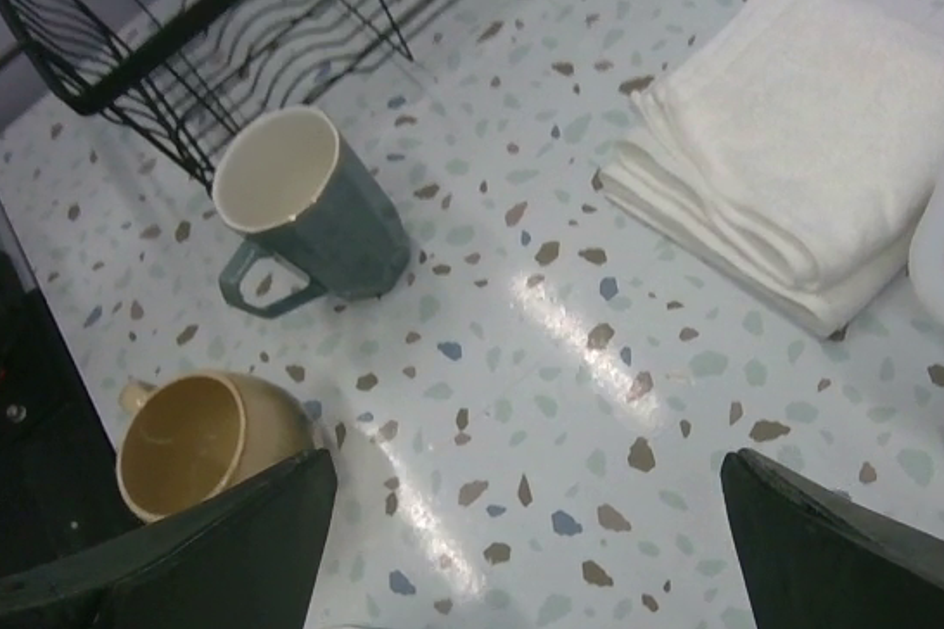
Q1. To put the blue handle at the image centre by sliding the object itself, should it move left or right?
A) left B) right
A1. B

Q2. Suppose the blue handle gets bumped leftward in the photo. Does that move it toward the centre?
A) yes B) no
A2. B

